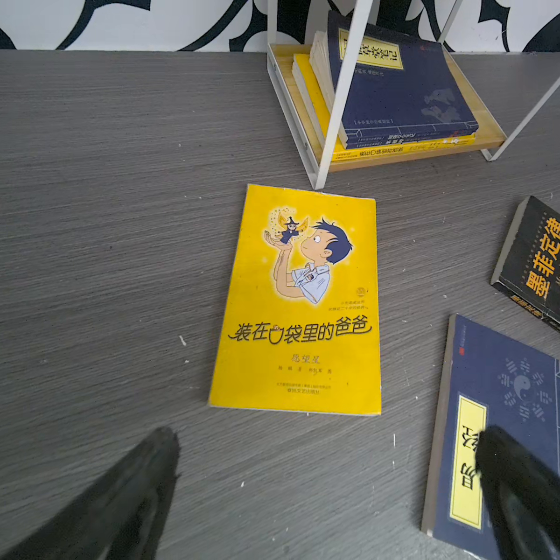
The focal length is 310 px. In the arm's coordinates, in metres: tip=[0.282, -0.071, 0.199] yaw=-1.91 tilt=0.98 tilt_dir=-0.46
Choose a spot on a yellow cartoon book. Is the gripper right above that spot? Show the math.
Yellow cartoon book: pixel (298, 300)
Spot straight below the gripper: (280, 451)
Offset right in the picture ≈ 0.009 m
Offset up in the picture ≈ 0.120 m
Picture right, in the arm's axes = (cos(yaw), sin(yaw)) = (cos(-1.91), sin(-1.91)) = (-0.333, -0.943)
Picture up, in the arm's axes = (-sin(yaw), cos(yaw)) = (0.943, -0.333)
Move = offset right × picture right + offset up × picture up = 0.009 × (-0.333, -0.943) + 0.120 × (0.943, -0.333) = (0.110, -0.048) m
Target = tip + move = (0.282, -0.071) + (0.110, -0.048) = (0.392, -0.119) m
Distance to move = √(0.110² + (-0.048)²) = 0.120 m
Lined up (within 0.02 m)? 0.120 ≥ 0.02, so no
